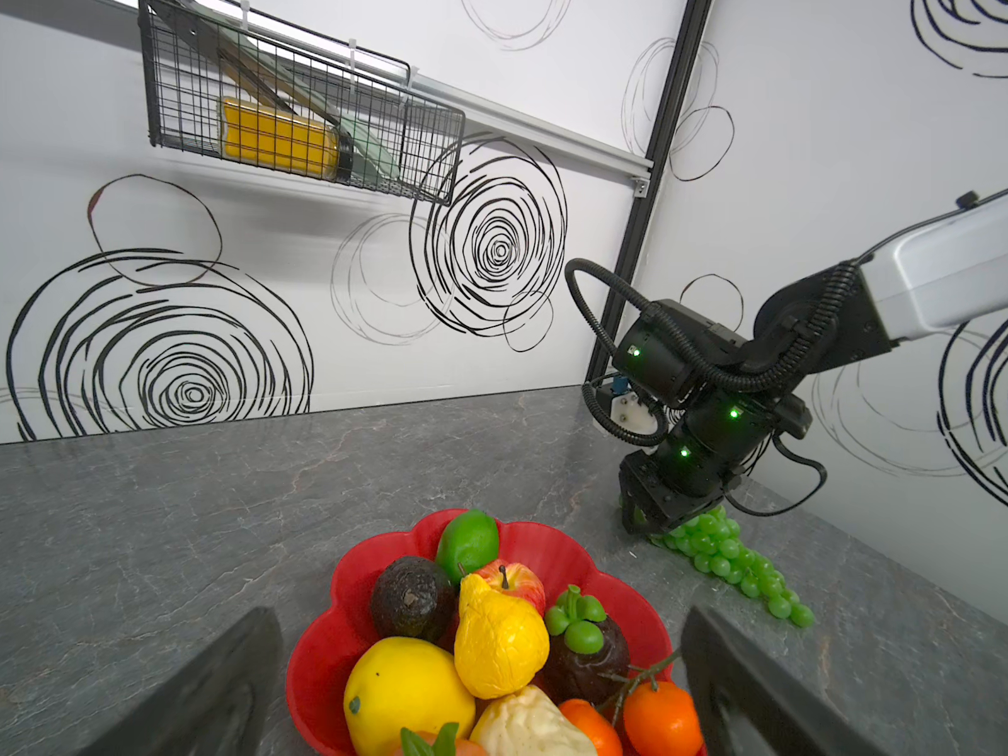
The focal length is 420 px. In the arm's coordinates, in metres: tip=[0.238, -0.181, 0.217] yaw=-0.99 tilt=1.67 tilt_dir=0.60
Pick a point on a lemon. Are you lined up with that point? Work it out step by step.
Lemon: at (405, 688)
Spot straight below the gripper: below the picture
Gap right in the picture ≈ -0.014 m
Gap up in the picture ≈ 0.087 m
Picture right, in the arm's axes = (cos(yaw), sin(yaw)) = (cos(-0.99), sin(-0.99)) = (0.549, -0.836)
Picture up, in the arm's axes = (-sin(yaw), cos(yaw)) = (0.836, 0.549)
Move = gap right · picture right + gap up · picture up = -0.014 · (0.549, -0.836) + 0.087 · (0.836, 0.549) = (0.065, 0.059) m
New position = tip + move = (0.238, -0.181) + (0.065, 0.059) = (0.303, -0.122) m
Distance to move = √(0.065² + 0.059²) = 0.088 m
Lined up (within 0.02 m)? 0.088 ≥ 0.02, so no
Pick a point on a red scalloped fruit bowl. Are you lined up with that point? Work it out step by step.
Red scalloped fruit bowl: at (342, 634)
Spot straight below the gripper: below the picture
Gap right in the picture ≈ -0.059 m
Gap up in the picture ≈ 0.139 m
Picture right, in the arm's axes = (cos(yaw), sin(yaw)) = (cos(-0.99), sin(-0.99)) = (0.549, -0.836)
Picture up, in the arm's axes = (-sin(yaw), cos(yaw)) = (0.836, 0.549)
Move = gap right · picture right + gap up · picture up = -0.059 · (0.549, -0.836) + 0.139 · (0.836, 0.549) = (0.084, 0.126) m
New position = tip + move = (0.238, -0.181) + (0.084, 0.126) = (0.322, -0.055) m
Distance to move = √(0.084² + 0.126²) = 0.151 m
Lined up (within 0.02 m)? 0.151 ≥ 0.02, so no
